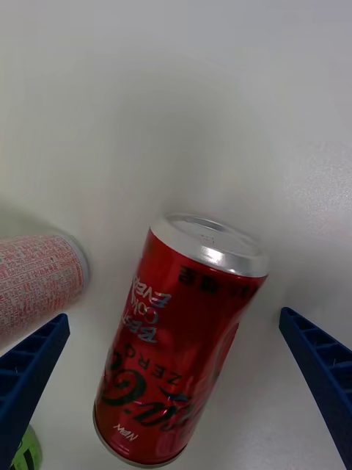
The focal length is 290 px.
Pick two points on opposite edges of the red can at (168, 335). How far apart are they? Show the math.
Physical size ~ 11.4 cm
Endpoints: (113, 453), (222, 224)
Apparent size = sqrt((222 - 113)**2 + (453 - 224)**2) = 254 px
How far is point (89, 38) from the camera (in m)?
0.153
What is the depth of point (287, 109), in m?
0.127
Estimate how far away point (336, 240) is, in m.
0.129
